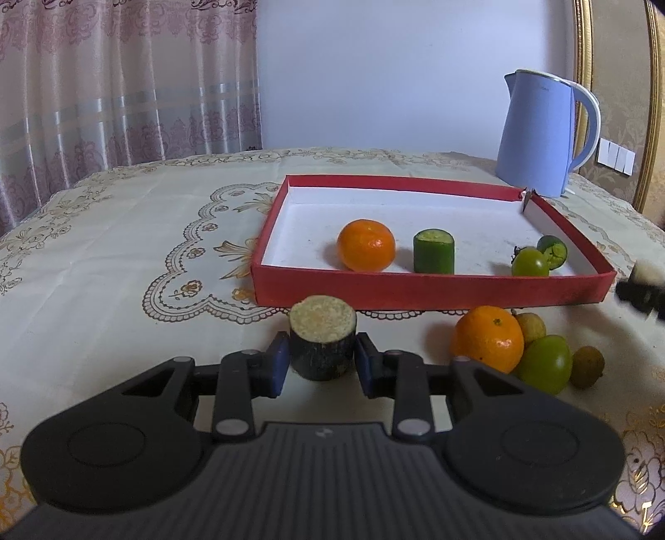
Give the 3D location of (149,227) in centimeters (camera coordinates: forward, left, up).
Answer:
(31.5, 20.2, 4.1)

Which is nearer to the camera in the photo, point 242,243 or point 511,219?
point 242,243

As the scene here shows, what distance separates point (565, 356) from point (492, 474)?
136 millimetres

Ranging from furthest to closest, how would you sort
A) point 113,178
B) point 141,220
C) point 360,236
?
point 113,178 > point 141,220 > point 360,236

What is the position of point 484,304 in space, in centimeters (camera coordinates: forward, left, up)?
(20.1, -11.5, -3.0)

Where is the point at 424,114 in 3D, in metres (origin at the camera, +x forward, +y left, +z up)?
(1.019, -0.373, 0.556)

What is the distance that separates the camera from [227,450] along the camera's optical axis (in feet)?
0.17

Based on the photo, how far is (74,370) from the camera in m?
0.14

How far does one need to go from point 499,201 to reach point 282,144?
1.10 metres

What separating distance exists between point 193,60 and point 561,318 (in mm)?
1206

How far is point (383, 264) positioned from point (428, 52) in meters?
1.05

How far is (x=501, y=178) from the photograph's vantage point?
514 mm

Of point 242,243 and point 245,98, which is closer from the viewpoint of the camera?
point 242,243

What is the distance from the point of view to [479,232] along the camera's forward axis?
0.31m

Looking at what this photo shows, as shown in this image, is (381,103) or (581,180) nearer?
(581,180)

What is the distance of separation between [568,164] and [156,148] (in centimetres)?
108.5

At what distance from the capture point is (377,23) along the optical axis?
878 millimetres

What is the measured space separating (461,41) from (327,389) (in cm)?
118.1

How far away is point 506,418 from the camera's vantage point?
5.6 centimetres

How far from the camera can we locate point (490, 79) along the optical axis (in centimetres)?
84.9

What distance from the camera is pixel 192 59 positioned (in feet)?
2.79

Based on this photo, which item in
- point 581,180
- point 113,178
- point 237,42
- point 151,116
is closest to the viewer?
point 113,178

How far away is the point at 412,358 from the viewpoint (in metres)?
0.10
